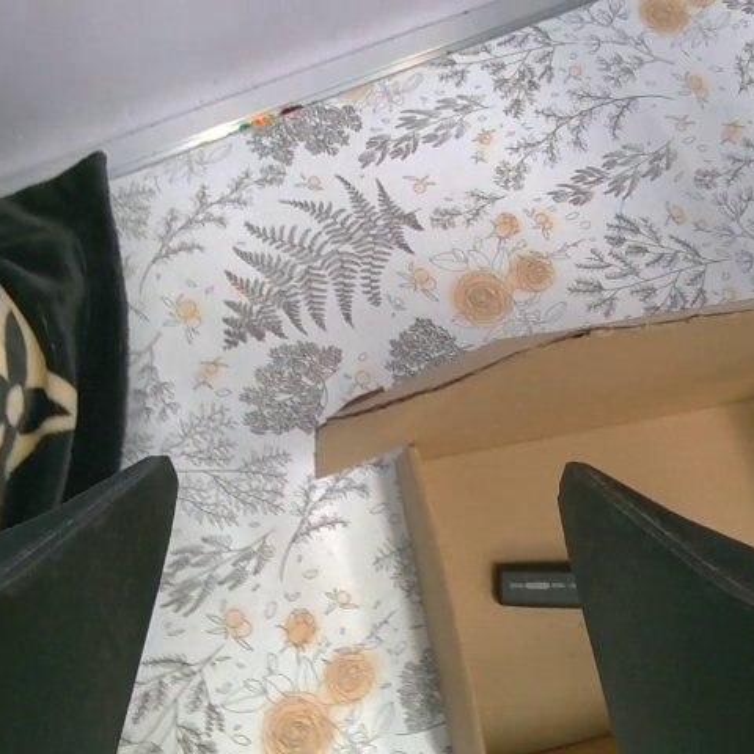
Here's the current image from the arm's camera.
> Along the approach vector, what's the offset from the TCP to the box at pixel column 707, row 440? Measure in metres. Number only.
0.174
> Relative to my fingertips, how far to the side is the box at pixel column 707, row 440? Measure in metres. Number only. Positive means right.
0.216
